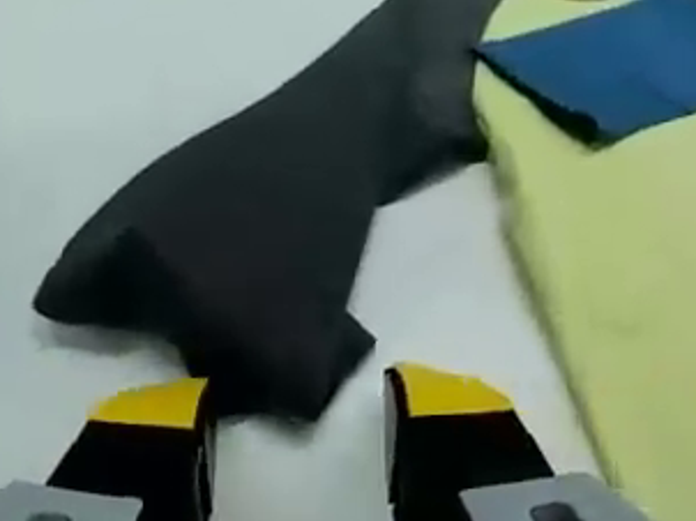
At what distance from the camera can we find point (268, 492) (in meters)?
0.12

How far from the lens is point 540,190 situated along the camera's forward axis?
185 mm

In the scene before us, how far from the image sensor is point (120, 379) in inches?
5.38

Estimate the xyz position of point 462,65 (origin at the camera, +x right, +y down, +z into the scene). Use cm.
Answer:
(5.9, -9.5, 22.7)

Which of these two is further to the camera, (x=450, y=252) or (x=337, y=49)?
(x=337, y=49)

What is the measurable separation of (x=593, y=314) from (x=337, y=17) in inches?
8.29

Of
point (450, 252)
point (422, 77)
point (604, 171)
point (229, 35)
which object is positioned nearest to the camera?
point (450, 252)

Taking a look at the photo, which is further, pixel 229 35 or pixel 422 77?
pixel 229 35

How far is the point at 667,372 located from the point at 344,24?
0.24 m

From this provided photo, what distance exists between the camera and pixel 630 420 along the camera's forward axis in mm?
135

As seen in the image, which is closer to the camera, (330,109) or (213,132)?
(213,132)

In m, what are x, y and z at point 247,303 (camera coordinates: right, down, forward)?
(-0.027, 0.012, 0.130)

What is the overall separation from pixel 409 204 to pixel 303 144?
46 mm

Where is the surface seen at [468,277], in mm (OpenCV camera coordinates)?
(42, 7, 166)

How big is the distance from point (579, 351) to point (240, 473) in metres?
0.11

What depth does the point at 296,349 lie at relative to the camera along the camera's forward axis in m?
0.13

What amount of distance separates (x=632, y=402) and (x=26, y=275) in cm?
21.4

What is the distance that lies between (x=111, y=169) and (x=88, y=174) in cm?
1.0

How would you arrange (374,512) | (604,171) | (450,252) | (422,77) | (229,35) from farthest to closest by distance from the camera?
(229,35)
(422,77)
(604,171)
(450,252)
(374,512)

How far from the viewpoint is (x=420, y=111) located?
0.659 feet

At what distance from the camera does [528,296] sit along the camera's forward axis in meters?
0.16

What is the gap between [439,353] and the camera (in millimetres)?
150

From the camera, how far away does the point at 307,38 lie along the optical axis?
0.795 ft
